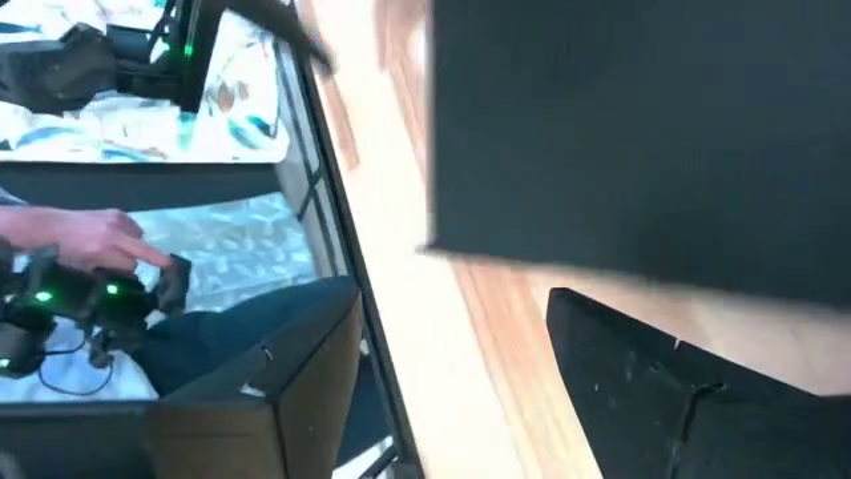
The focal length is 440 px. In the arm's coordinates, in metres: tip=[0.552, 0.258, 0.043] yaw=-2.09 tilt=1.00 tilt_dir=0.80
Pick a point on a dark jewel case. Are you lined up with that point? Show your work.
Dark jewel case: at (637, 133)
Where the gripper would land if lowered vertically: (573, 290)
Error right in the image ~ 0.016 m
Error up in the image ~ 0.045 m
Image right, in the arm's axes = (cos(yaw), sin(yaw)) = (cos(-2.09), sin(-2.09)) = (-0.496, -0.868)
Image up, in the arm's axes = (-sin(yaw), cos(yaw)) = (0.868, -0.496)
Move = error right * image right + error up * image up = 0.016 * (-0.496, -0.868) + 0.045 * (0.868, -0.496) = (0.031, -0.036) m
Target = tip + move = (0.552, 0.258) + (0.031, -0.036) = (0.583, 0.222) m
Distance to move = sqrt(0.031**2 + (-0.036)**2) = 0.048 m
Lined up (within 0.02 m)? 0.048 >= 0.02, so no
